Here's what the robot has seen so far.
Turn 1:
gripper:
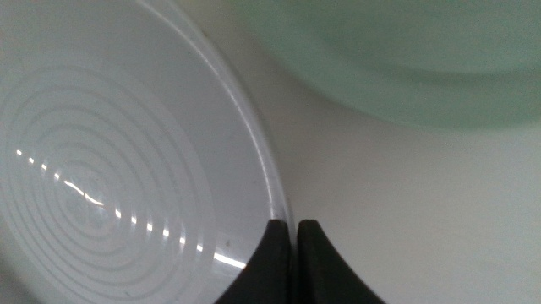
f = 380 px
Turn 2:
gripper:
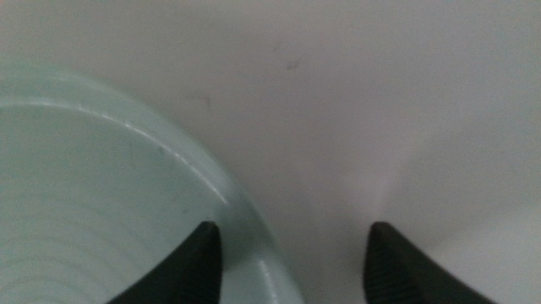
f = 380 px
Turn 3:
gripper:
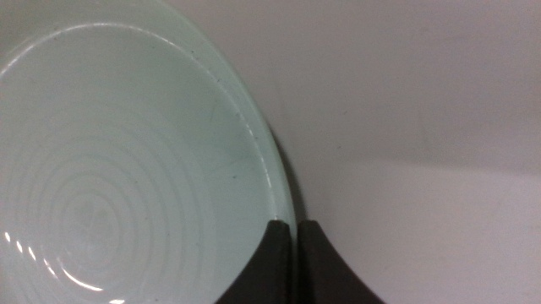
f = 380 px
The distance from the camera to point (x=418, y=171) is 6.0 inches.
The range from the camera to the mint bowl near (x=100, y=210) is 6.5 inches.
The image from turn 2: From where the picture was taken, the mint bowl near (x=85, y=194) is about 4.8 inches away.
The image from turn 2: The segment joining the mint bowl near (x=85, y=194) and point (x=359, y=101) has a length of 3.5 inches.
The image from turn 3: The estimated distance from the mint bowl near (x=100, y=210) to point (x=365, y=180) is 4.4 inches.
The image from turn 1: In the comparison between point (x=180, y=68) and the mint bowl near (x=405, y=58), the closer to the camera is point (x=180, y=68).
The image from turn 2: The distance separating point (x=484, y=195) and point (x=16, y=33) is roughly 6.0 inches.
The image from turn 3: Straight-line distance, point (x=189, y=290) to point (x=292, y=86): 3.7 inches.
